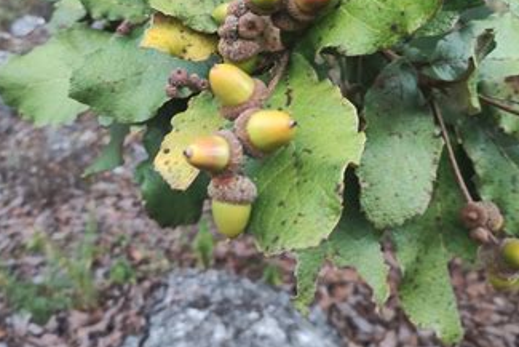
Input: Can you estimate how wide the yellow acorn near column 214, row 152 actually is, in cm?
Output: 1.2 centimeters
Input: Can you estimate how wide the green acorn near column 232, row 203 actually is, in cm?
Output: 1.3 centimeters
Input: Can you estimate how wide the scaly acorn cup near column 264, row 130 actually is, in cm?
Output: 1.4 centimeters
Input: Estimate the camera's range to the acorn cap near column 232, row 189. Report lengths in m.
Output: 0.370 meters
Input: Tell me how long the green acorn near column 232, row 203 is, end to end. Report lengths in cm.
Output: 2.1 centimeters
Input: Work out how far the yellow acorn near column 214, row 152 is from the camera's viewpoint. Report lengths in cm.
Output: 35.8 centimeters
